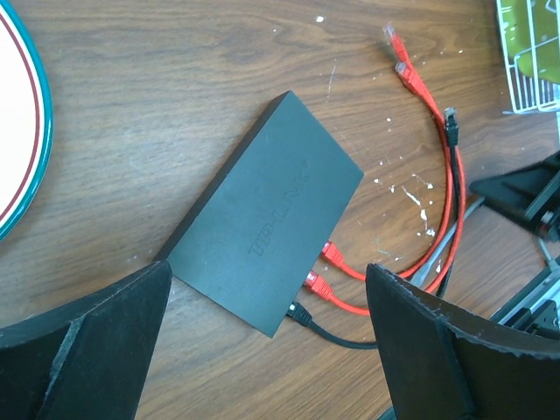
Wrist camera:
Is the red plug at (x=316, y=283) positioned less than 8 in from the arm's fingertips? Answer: Yep
